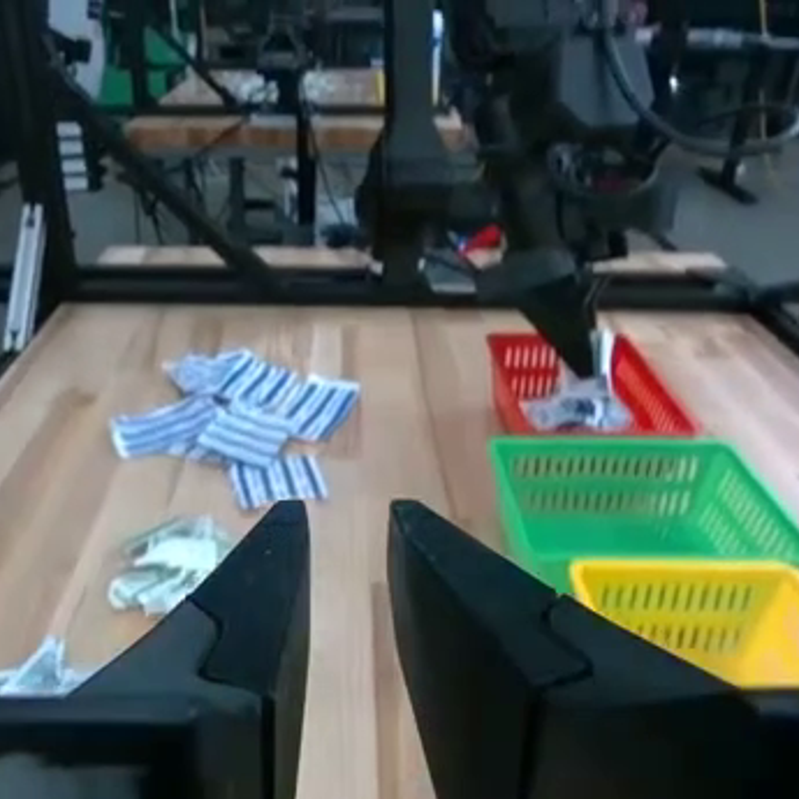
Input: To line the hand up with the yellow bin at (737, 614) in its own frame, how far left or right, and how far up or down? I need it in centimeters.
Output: right by 21.2, then down by 17.3
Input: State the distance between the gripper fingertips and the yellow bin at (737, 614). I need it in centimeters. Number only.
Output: 35.1
